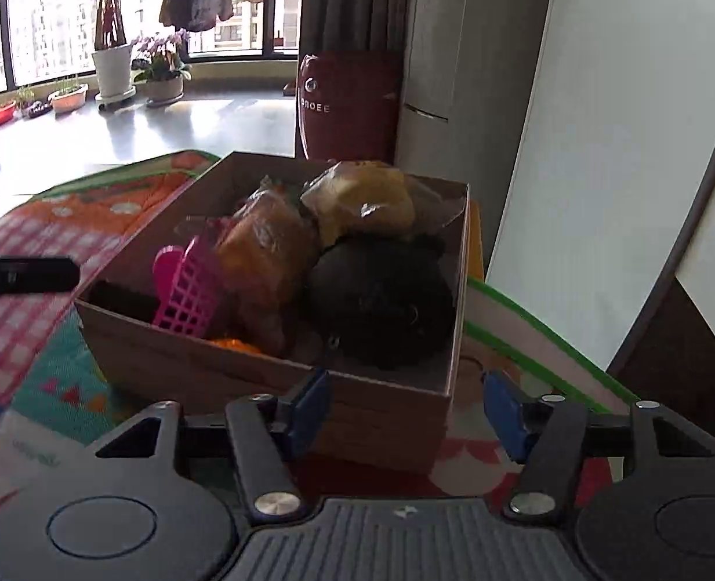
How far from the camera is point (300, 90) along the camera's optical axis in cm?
100.2

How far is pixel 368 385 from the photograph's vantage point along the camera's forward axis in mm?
171

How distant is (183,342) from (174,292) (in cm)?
4.0

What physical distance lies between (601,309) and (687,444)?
14.96 inches

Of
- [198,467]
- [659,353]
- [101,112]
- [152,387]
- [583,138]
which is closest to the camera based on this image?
[198,467]

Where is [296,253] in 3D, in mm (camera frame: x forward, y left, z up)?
(251, 36, 21)

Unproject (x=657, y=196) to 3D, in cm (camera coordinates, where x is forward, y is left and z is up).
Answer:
(29.6, -25.3, 8.0)

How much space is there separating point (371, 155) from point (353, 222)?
0.866 meters

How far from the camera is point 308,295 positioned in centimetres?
25.2

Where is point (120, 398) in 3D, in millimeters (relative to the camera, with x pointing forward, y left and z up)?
(233, 147, -66)

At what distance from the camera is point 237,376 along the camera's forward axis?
0.619ft

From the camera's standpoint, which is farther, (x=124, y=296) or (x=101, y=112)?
(x=101, y=112)

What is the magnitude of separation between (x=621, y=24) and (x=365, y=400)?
0.445m

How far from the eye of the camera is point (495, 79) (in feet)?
2.629

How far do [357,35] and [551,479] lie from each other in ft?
4.031

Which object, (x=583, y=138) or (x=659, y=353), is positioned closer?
(x=659, y=353)

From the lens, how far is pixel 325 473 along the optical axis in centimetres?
20.6

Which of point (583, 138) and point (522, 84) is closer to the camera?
point (583, 138)

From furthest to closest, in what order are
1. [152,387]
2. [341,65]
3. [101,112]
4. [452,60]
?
[101,112] → [341,65] → [452,60] → [152,387]

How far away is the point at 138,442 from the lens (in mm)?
80

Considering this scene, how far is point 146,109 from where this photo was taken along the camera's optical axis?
2.399 m

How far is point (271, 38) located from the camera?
263.2 cm

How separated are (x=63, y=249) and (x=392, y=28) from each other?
3.221ft
